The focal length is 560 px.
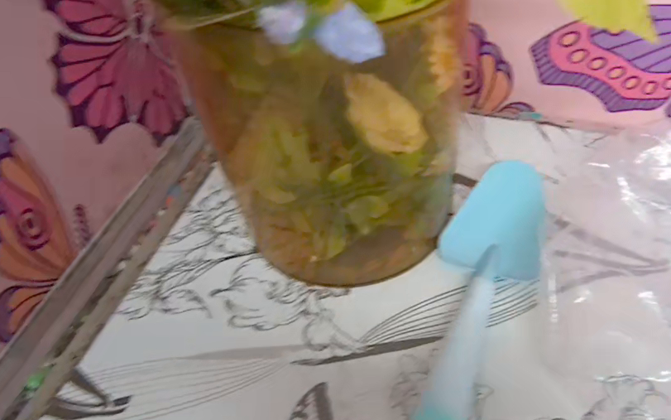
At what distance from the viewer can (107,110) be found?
49.4cm

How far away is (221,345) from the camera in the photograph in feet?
1.142

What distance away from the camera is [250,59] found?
26.1 centimetres

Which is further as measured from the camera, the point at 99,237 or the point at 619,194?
the point at 99,237

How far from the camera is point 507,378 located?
29.6 cm

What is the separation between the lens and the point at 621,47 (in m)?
0.418

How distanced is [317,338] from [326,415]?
0.048m

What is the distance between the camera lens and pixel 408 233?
1.140 feet

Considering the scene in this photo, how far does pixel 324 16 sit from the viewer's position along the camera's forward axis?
219 mm

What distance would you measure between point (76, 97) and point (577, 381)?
39.0cm

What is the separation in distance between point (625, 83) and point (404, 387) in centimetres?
30.8

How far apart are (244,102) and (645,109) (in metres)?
0.342

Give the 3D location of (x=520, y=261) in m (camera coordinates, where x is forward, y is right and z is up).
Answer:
(0.340, 0.118, -0.030)

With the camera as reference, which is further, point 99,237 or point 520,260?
point 99,237

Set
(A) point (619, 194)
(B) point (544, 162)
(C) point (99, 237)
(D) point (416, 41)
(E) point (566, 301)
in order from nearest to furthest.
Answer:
1. (D) point (416, 41)
2. (E) point (566, 301)
3. (A) point (619, 194)
4. (B) point (544, 162)
5. (C) point (99, 237)

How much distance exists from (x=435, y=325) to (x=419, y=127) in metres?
0.111

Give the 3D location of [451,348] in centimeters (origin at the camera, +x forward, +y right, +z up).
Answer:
(29.5, 6.3, -7.1)

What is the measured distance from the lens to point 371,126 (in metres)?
0.295

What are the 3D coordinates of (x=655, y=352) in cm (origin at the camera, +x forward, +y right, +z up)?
(28.7, 18.6, -7.8)

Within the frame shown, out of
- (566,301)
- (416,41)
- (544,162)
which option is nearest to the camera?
(416,41)

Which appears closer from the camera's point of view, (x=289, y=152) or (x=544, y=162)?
(x=289, y=152)

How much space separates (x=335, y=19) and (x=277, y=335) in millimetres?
187

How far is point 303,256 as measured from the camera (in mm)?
353
